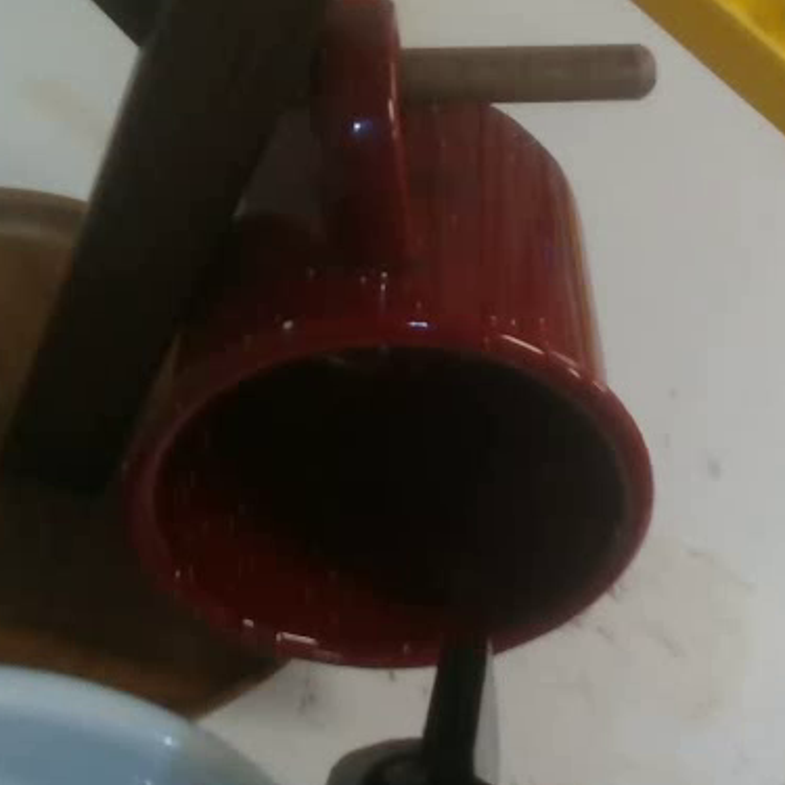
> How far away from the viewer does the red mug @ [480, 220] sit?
about 233 millimetres
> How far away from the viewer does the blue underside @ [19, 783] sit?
about 214 millimetres
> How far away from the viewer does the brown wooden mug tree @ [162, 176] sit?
about 219 millimetres
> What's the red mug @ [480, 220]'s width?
about 89 millimetres
